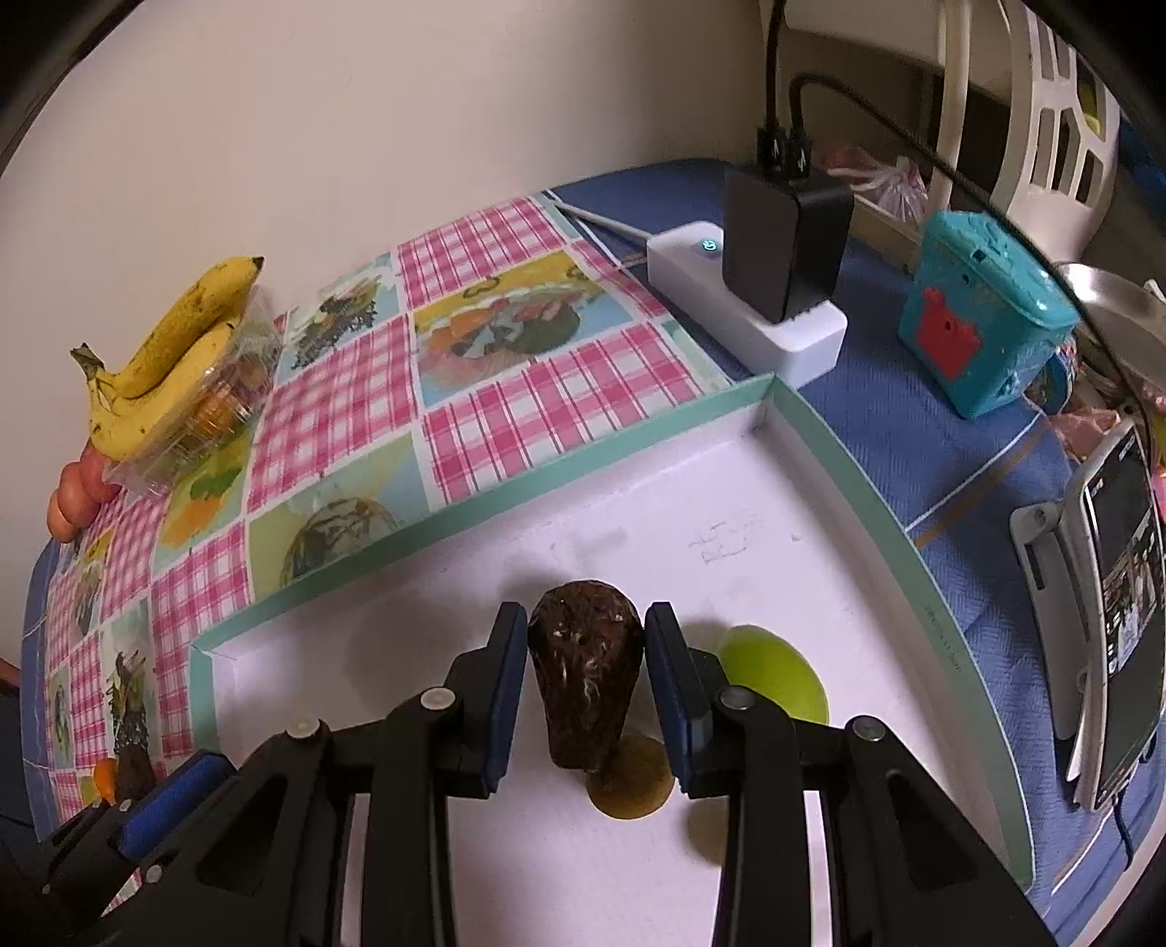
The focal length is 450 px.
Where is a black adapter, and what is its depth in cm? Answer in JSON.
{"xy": [787, 215], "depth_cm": 12.3}
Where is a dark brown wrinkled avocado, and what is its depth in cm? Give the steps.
Location: (584, 636)
Endpoints: (536, 676), (637, 676)
Size in the image = 637 - 536 = 101 px
Real size ≈ 2.7 cm
Distance = focal length * real size / size in the image = 450 * 2.7 / 101 = 12.0 cm
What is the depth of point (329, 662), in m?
0.157
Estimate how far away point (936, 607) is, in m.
0.102
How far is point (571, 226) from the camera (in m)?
0.282
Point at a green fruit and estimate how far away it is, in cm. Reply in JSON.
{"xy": [763, 662], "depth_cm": 10.4}
